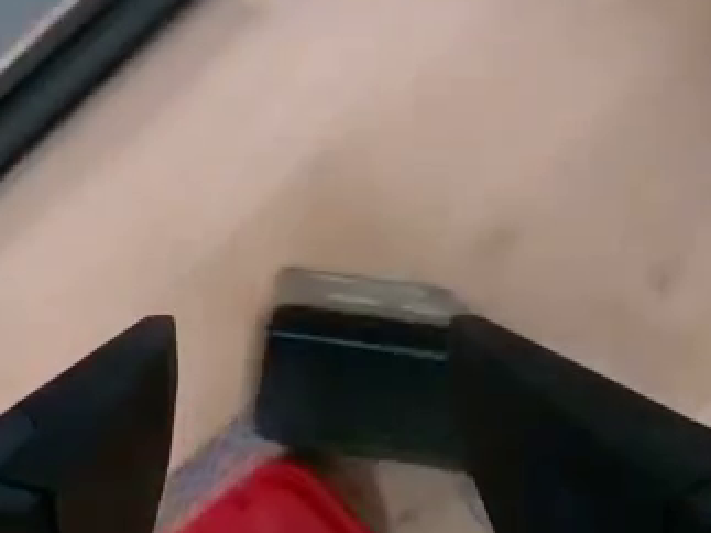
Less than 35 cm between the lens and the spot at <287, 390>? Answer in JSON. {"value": true}
